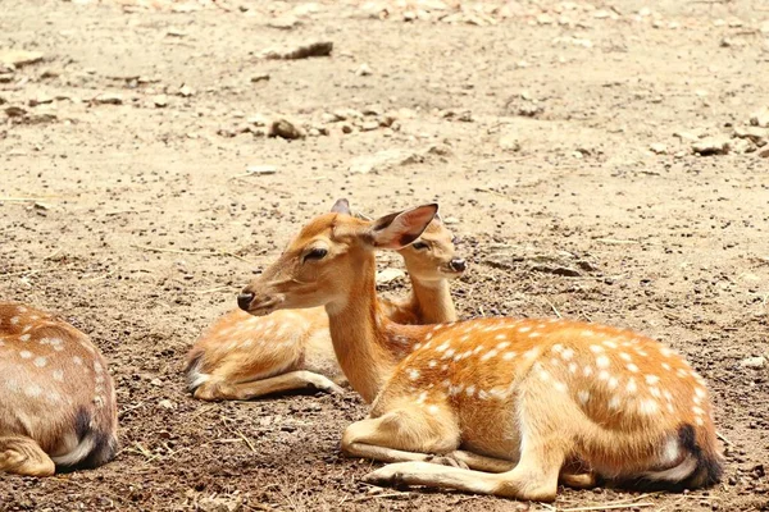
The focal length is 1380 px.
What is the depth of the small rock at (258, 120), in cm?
1240.6
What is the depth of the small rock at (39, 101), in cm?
1299.2
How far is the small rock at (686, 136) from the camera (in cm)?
1190.6
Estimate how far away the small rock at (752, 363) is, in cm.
686.7
